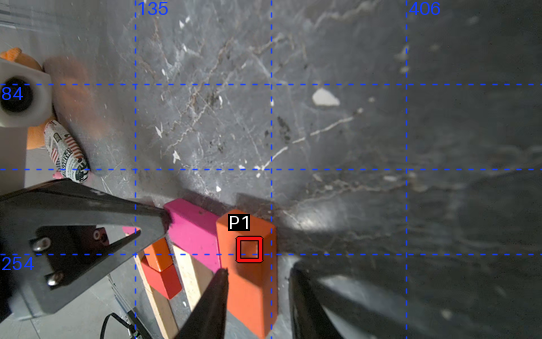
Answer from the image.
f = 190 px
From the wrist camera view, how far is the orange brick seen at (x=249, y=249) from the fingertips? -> 0.7 inches
